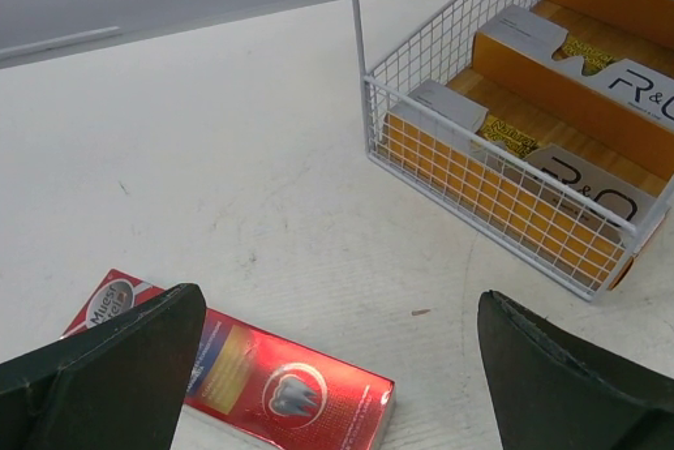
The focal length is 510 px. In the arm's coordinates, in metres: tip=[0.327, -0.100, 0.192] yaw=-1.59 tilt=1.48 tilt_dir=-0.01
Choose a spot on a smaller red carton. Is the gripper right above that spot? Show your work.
Smaller red carton: pixel (322, 411)
Going straight down, the gripper lands at: (365, 423)
Offset right in the picture ≈ -0.023 m
Offset up in the picture ≈ 0.006 m
Picture right, in the arm's axes = (cos(yaw), sin(yaw)) = (cos(-1.59), sin(-1.59)) = (-0.019, -1.000)
Picture up, in the arm's axes = (-sin(yaw), cos(yaw)) = (1.000, -0.019)
Move = offset right · picture right + offset up · picture up = -0.023 · (-0.019, -1.000) + 0.006 · (1.000, -0.019) = (0.006, 0.023) m
New position = tip + move = (0.327, -0.100) + (0.006, 0.023) = (0.333, -0.077) m
Distance to move = √(0.006² + 0.023²) = 0.024 m
Lined up (within 0.02 m)? 0.024 ≥ 0.02, so no
